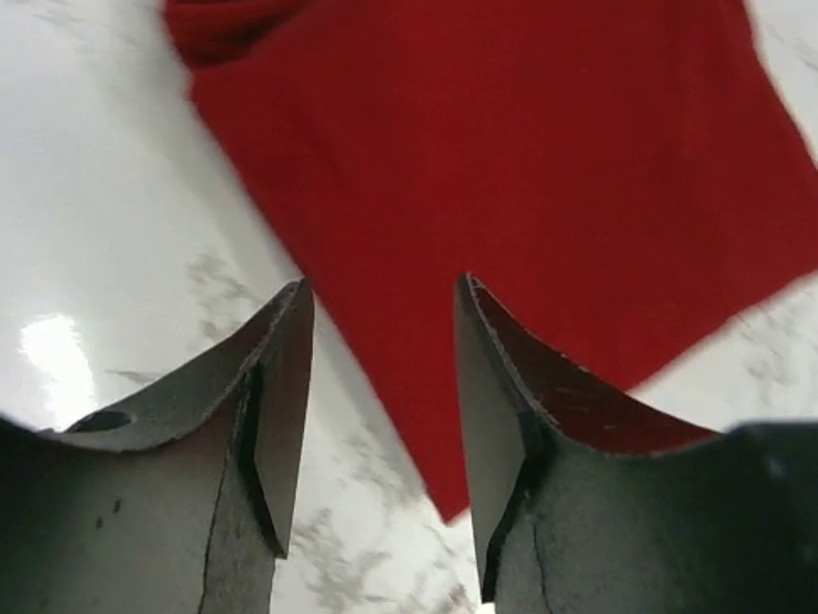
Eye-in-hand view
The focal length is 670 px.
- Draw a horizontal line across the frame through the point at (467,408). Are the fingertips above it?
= yes
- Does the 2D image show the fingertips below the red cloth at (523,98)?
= yes
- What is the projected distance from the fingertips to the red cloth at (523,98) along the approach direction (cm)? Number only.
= 11.3
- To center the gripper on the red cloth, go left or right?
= right
